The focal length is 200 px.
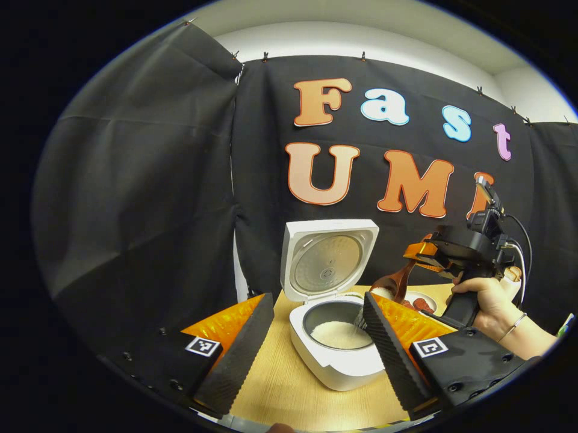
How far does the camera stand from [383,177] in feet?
2.499

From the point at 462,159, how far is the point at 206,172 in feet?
3.966

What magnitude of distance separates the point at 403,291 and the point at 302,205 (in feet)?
2.235

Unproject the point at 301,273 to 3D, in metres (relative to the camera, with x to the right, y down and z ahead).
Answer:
(0.028, 0.153, 0.438)

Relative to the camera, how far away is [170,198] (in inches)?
22.80

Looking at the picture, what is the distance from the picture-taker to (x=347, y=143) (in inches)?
30.46

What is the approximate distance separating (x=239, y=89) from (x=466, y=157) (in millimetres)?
1254

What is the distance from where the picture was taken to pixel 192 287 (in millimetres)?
686

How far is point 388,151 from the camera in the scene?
726 millimetres

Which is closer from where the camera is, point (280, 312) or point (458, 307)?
point (458, 307)

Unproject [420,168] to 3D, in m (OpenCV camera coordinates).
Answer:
(0.588, -0.254, 0.700)

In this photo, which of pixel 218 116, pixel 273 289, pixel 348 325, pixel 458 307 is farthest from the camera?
pixel 273 289

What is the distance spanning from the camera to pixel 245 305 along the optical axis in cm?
12.6

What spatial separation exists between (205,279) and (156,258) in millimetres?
311

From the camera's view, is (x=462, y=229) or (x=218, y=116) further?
(x=218, y=116)

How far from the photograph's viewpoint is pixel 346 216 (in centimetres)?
85.6

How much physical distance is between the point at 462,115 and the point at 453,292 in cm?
106.9

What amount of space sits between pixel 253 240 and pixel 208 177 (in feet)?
1.509

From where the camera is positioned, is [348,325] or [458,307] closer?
[458,307]

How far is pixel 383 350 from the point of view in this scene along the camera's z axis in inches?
2.94

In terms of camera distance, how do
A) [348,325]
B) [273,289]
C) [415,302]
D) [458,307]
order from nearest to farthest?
[458,307] → [348,325] → [415,302] → [273,289]

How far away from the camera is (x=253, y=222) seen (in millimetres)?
1008

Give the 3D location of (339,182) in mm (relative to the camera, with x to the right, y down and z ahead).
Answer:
(224, -174, 826)
